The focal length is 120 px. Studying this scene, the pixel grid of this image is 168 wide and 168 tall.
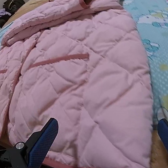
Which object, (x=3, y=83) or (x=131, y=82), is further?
(x=3, y=83)

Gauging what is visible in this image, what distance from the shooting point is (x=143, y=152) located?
0.079 meters

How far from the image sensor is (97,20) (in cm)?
26.4

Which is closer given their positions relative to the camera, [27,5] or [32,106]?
[32,106]

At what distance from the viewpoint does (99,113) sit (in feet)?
0.413

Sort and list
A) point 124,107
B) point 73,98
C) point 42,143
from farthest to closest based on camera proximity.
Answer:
point 73,98
point 124,107
point 42,143

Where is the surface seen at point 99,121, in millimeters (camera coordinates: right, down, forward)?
(15, 38, 119)

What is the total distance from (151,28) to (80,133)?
27.1cm

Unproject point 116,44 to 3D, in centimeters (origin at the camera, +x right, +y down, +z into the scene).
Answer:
(5.1, -6.5, 18.9)

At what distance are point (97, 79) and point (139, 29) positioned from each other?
184mm

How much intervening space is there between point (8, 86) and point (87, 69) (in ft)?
0.678

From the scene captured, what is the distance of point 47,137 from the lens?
9.6cm

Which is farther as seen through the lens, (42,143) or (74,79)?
(74,79)

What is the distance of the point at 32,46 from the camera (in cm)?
31.7

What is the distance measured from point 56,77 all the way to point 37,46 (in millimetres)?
165

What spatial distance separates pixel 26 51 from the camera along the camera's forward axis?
1.030 ft

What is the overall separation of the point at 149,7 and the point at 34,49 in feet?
1.225

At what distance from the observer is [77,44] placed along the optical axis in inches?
9.11

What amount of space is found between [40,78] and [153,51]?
213 mm

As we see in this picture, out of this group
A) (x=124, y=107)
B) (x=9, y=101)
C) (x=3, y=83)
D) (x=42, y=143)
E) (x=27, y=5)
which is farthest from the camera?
(x=27, y=5)

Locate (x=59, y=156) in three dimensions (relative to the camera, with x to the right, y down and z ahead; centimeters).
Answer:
(-3.7, 9.6, 14.3)

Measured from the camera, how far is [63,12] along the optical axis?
30.8cm

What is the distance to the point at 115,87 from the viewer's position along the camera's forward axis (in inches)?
5.40
